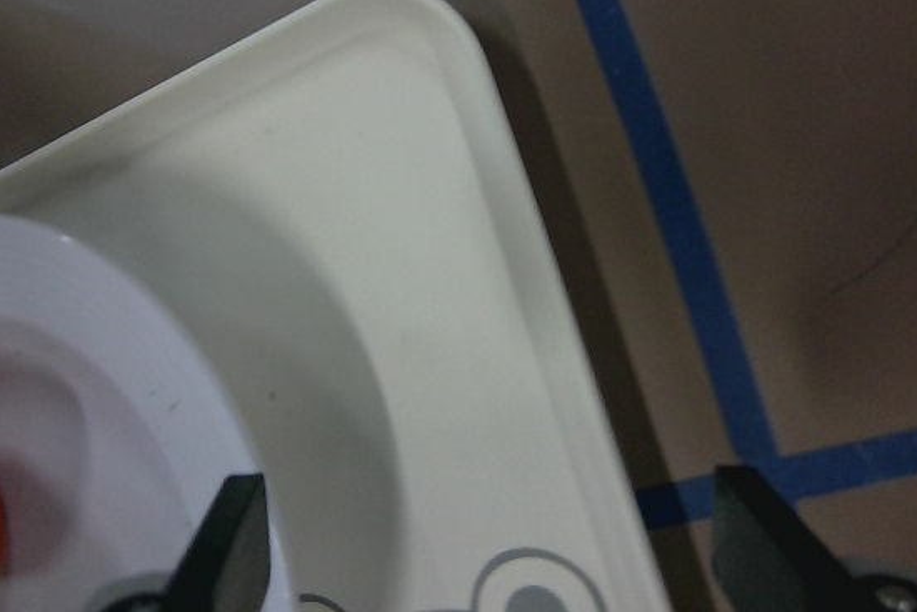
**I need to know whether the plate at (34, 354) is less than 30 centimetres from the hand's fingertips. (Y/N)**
Y

